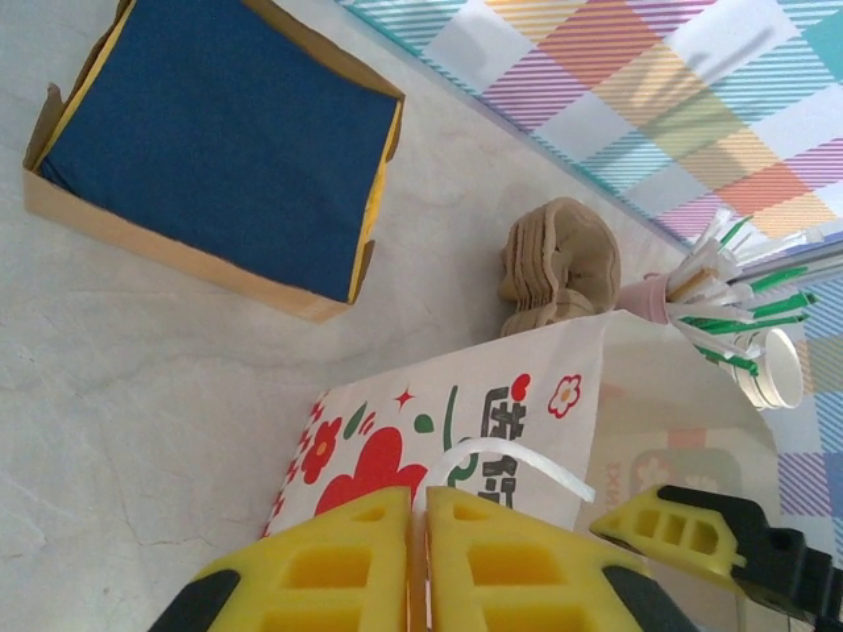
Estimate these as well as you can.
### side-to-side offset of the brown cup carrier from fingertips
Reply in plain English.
4.7 in right, more or less.

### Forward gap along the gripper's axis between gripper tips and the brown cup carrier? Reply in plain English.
14.2 in.

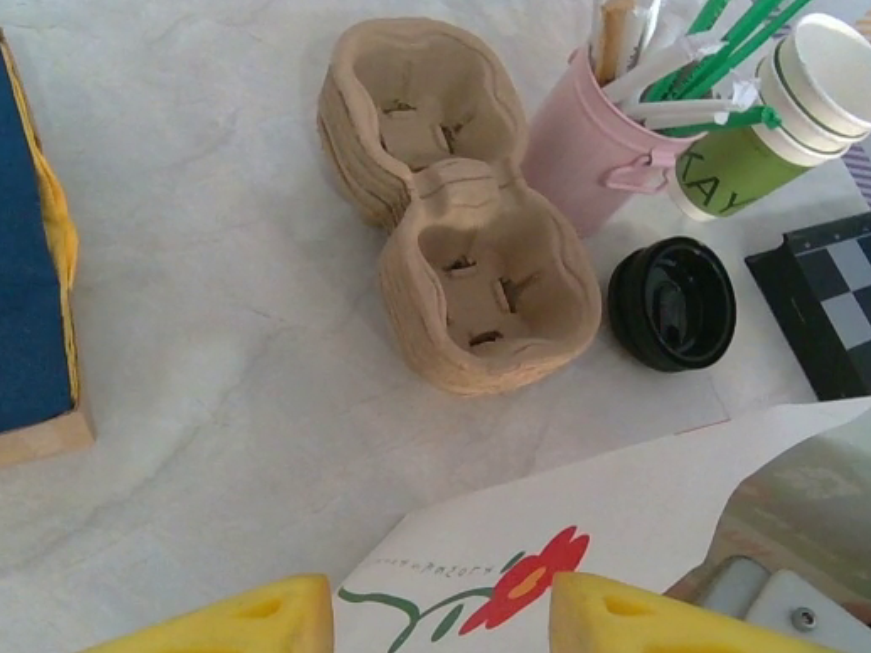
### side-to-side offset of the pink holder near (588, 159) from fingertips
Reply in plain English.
3.8 in right, more or less.

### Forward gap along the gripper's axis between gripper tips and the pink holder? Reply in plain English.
14.0 in.

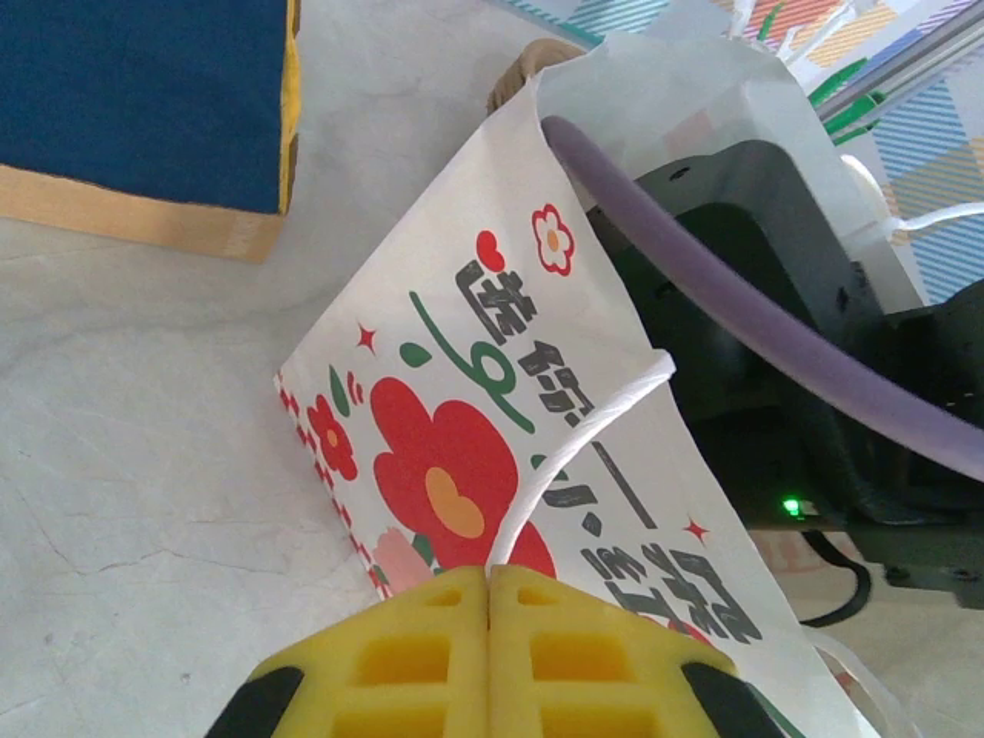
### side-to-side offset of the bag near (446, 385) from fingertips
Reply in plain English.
0.5 in left, more or less.

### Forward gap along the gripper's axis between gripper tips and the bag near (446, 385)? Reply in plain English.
4.2 in.

